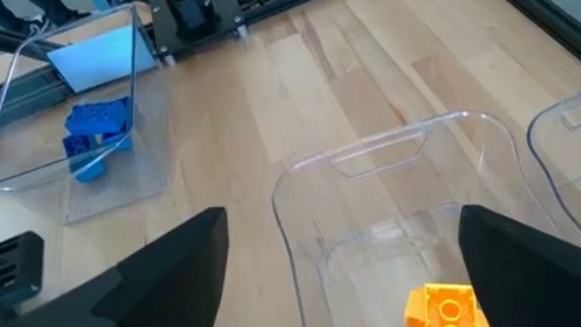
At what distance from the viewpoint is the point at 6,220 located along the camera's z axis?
0.512 m

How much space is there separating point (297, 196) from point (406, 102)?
6.06 inches

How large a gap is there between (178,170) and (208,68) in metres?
0.160

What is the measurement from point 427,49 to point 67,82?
468 millimetres

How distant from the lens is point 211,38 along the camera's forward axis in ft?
1.934

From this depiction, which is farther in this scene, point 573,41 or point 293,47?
point 293,47

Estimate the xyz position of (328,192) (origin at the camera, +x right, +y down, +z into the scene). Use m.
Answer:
(0.037, 0.028, 0.422)

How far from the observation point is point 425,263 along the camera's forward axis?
35.9 centimetres

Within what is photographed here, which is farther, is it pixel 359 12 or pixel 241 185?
pixel 359 12

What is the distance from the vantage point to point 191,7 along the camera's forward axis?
0.574 meters

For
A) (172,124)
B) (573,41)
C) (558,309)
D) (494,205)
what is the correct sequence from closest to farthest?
(558,309) < (494,205) < (573,41) < (172,124)

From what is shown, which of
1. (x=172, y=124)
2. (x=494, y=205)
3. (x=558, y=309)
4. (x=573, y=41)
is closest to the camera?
(x=558, y=309)

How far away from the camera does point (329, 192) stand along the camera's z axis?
42.1 cm

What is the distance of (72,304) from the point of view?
0.062 meters

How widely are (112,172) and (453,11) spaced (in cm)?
44.7

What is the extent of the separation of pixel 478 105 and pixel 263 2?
33.1 cm

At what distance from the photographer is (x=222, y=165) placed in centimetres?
47.4

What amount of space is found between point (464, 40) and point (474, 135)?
13.7cm

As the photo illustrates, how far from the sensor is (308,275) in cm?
37.8

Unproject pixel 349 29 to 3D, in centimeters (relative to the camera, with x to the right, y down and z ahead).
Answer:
(7.5, -17.1, 55.1)

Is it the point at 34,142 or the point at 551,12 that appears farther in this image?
the point at 34,142

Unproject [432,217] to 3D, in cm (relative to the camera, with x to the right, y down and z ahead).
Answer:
(12.4, 4.7, 38.1)

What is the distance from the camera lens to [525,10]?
485 millimetres
